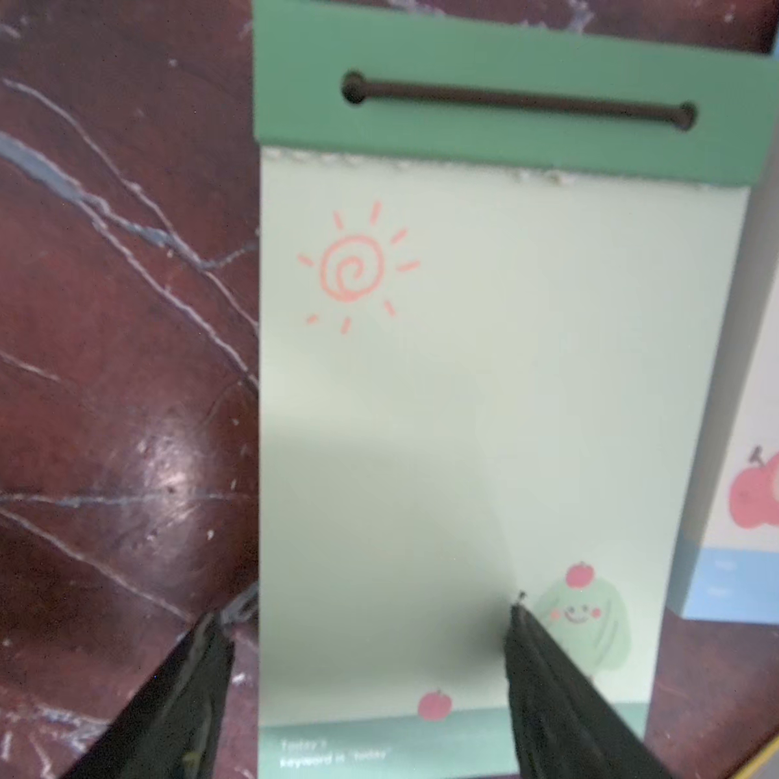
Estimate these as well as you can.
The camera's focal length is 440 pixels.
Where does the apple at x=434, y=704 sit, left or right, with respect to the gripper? Right.
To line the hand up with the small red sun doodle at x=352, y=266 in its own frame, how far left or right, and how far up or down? The gripper should go 0.2 cm to the left and 7.0 cm up.
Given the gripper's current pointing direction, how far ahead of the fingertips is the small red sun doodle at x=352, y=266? Looks like 1.5 cm.
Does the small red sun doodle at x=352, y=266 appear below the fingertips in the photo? No.
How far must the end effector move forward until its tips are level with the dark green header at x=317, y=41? It's 2.0 cm.
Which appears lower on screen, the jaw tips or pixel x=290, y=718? In the shot, pixel x=290, y=718 appears lower than the jaw tips.
